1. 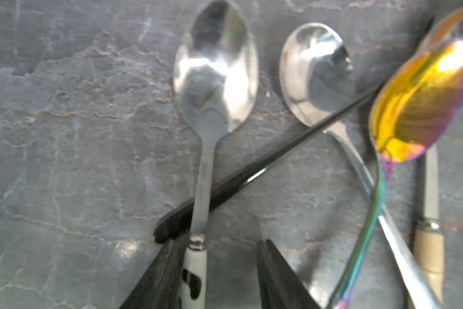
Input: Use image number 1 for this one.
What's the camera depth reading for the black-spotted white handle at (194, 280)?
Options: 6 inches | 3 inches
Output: 3 inches
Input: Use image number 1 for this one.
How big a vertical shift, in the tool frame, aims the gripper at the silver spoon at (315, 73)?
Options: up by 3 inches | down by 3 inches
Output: up by 3 inches
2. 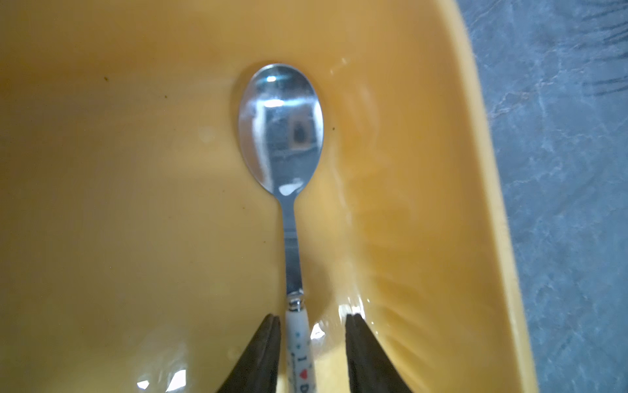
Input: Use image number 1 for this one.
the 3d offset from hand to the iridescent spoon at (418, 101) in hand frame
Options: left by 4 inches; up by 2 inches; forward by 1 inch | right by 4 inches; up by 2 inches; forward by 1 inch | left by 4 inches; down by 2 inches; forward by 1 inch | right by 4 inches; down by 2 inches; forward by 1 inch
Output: right by 4 inches; up by 2 inches; forward by 1 inch
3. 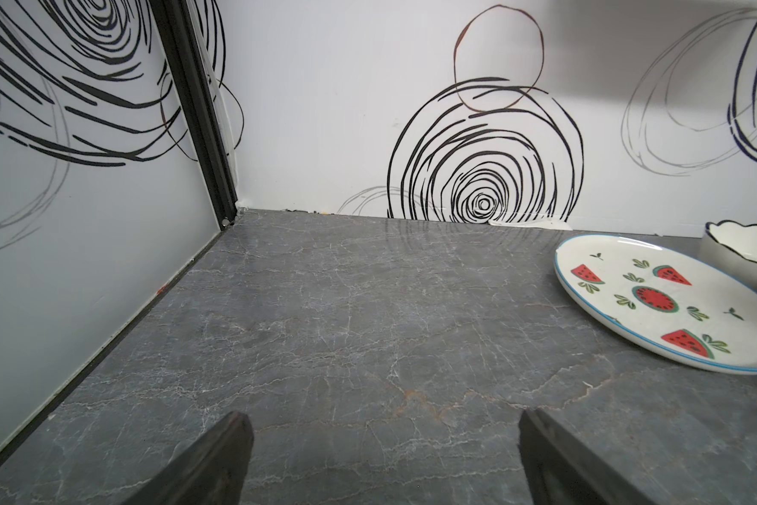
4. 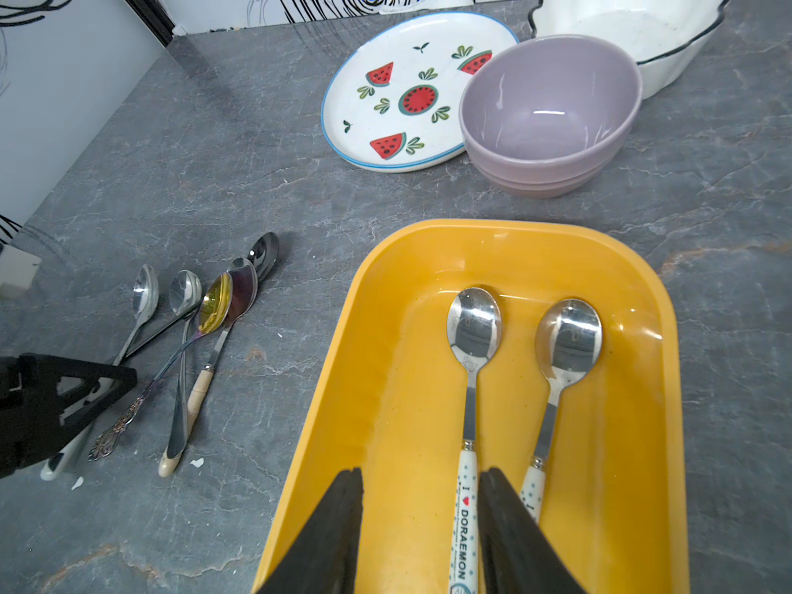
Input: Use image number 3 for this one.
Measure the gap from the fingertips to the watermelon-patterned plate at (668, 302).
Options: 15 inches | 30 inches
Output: 15 inches
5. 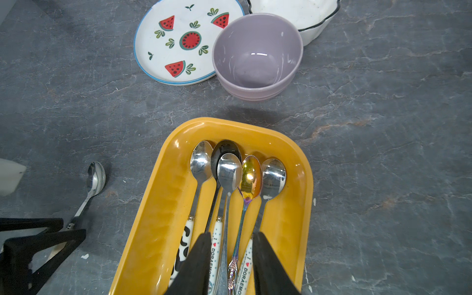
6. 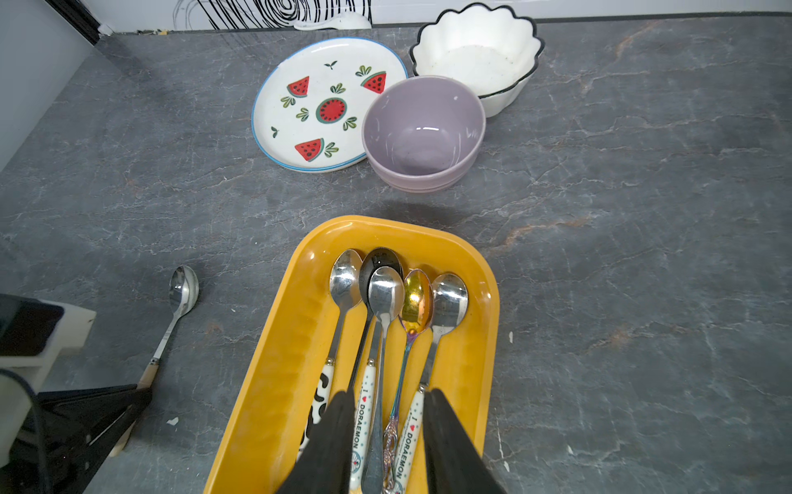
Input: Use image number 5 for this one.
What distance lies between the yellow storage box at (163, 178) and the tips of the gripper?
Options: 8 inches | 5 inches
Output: 5 inches
